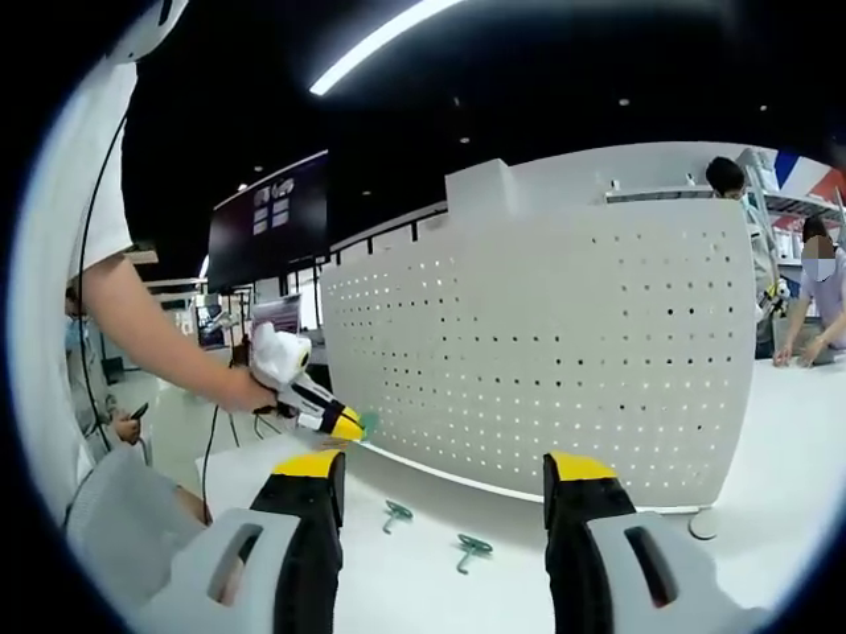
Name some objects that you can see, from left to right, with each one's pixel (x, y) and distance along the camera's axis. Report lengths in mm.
black wall-mounted screen: [279, 219]; 702 mm
green hook: [369, 422]; 361 mm
green hook: [395, 511]; 319 mm
green hook: [472, 546]; 245 mm
white pegboard: [621, 336]; 246 mm

